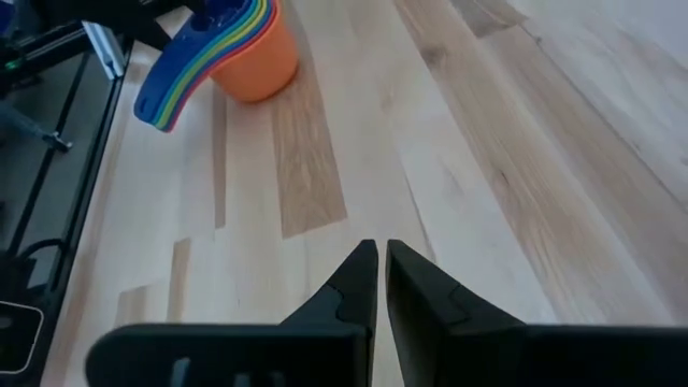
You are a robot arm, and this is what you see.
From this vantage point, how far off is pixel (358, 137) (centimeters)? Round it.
26cm
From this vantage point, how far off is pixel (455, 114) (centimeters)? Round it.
24cm
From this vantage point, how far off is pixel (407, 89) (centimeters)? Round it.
27cm
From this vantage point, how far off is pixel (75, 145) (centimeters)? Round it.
37cm
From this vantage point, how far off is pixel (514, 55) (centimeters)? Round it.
25cm
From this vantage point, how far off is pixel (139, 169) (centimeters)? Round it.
32cm
